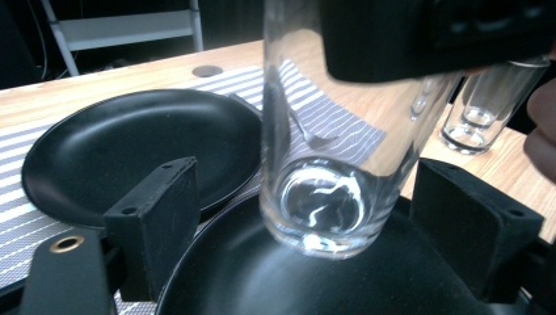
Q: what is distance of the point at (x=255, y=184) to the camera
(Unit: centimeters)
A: 27.2
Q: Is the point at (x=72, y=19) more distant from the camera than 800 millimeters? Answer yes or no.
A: Yes
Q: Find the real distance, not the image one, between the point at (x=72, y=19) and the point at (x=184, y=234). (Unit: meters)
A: 1.968
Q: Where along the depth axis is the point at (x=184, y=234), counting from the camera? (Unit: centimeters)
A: 10.2
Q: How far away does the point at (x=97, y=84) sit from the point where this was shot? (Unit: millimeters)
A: 406
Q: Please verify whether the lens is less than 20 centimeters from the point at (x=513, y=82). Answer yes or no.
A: No
